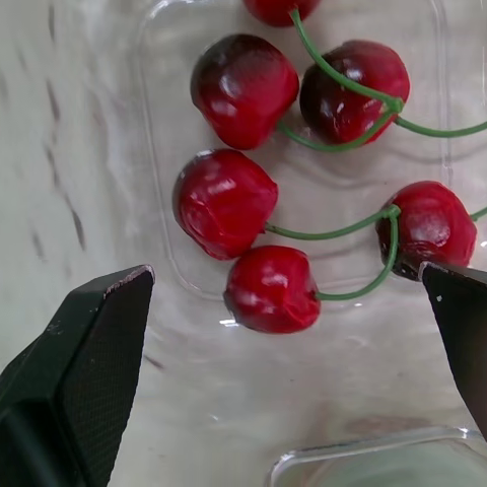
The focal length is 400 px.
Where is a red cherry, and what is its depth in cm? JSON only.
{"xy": [245, 81], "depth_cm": 10.5}
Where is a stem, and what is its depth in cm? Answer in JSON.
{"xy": [393, 212], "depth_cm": 12.6}
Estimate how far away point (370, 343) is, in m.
0.14
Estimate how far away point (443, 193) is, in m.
0.12
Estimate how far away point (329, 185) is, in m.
0.14
